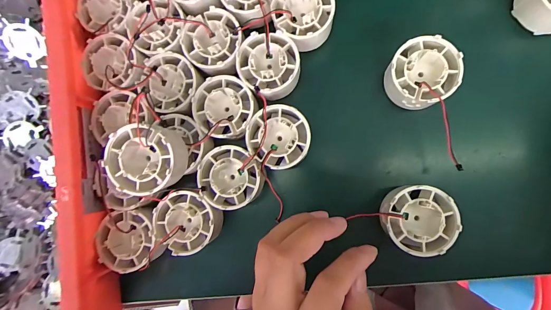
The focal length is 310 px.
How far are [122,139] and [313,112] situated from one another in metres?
0.170

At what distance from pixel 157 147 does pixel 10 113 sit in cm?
19.8

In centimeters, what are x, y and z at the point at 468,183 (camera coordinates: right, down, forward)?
(17.4, 2.6, 27.8)

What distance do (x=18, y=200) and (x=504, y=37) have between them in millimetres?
474

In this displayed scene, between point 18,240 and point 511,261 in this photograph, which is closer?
point 511,261

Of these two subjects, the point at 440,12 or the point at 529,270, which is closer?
the point at 529,270

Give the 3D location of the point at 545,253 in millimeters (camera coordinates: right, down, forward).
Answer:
(218, 80, 248)

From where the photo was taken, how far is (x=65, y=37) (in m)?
0.243

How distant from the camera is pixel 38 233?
29.6cm

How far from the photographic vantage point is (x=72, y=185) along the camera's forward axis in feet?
0.757

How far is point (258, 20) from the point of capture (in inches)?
10.04

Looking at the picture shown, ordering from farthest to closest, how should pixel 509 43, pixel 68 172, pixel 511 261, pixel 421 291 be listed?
pixel 421 291
pixel 509 43
pixel 511 261
pixel 68 172

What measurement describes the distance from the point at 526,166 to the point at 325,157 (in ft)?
0.562

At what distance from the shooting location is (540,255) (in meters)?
0.248

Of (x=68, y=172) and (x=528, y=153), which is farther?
(x=528, y=153)

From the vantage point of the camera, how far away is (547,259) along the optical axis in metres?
0.247

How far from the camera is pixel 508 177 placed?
0.268 meters

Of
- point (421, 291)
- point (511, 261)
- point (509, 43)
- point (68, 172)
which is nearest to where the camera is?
point (68, 172)

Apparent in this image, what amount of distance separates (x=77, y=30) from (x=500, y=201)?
40.4 centimetres

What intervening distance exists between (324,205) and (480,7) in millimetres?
230

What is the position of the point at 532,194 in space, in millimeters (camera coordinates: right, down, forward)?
(217, 33, 259)

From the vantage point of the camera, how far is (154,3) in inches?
10.77

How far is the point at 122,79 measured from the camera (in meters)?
0.276
